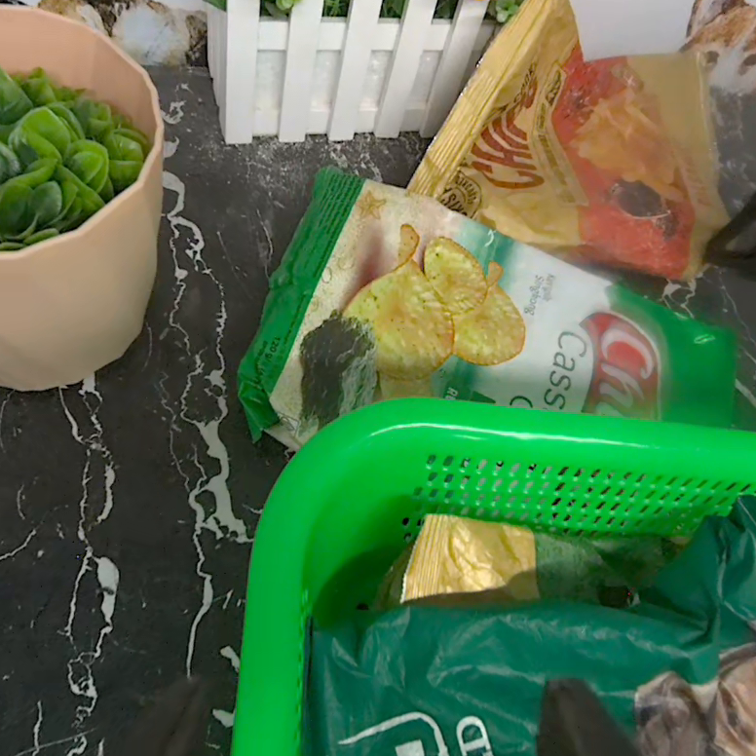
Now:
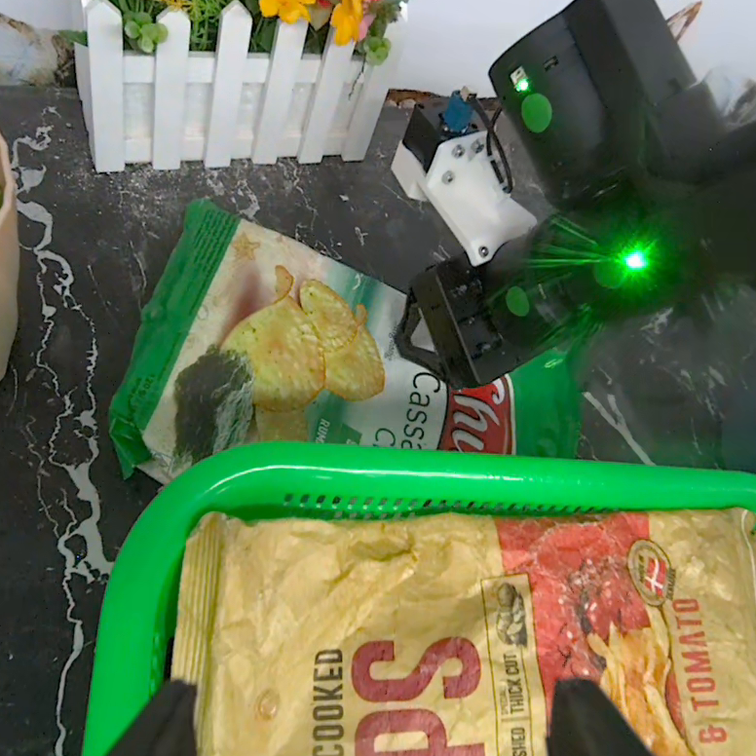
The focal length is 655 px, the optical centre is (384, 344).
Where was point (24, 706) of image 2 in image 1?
[156, 655]
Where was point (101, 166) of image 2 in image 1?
[230, 138]
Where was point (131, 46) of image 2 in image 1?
[268, 8]
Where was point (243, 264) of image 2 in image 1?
[367, 224]
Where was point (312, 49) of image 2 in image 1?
[442, 13]
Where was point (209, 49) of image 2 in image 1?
[342, 13]
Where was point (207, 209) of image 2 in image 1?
[334, 174]
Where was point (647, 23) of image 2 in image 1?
moved
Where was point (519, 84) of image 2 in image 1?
moved
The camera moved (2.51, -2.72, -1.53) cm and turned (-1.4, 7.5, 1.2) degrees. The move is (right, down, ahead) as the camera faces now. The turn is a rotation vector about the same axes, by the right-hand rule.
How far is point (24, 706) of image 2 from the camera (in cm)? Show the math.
Same point in image 1: (156, 655)
Lens distortion: small, but non-square pixels can throw off triangulation
Depth ≈ 29.0 cm
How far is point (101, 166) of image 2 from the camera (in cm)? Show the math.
Same point in image 1: (230, 138)
Lens distortion: small, but non-square pixels can throw off triangulation
Depth ≈ 43.6 cm
